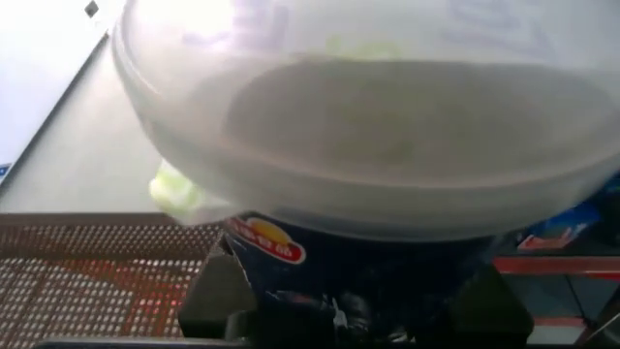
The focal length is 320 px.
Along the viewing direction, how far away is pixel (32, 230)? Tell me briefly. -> Measured from the camera, pixel (32, 230) is 43.6 centimetres away.
